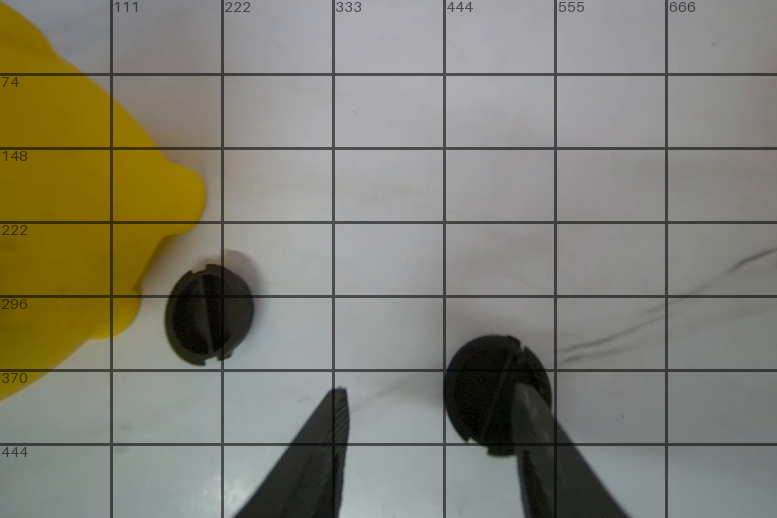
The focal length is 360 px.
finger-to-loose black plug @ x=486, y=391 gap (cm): 3
